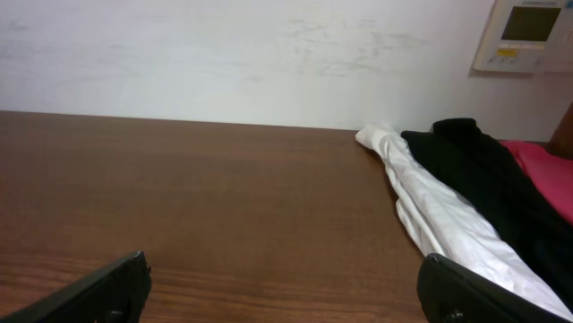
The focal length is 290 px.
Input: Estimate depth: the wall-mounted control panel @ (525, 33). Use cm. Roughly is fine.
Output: approx. 51 centimetres
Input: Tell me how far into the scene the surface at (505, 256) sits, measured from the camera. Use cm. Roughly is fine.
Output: approx. 29 centimetres
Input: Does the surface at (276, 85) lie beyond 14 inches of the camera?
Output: yes
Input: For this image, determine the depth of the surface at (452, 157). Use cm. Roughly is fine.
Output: approx. 50 centimetres
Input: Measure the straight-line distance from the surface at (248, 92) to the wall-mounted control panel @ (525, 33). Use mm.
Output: approx. 519 millimetres
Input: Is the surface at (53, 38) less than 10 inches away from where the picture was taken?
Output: no
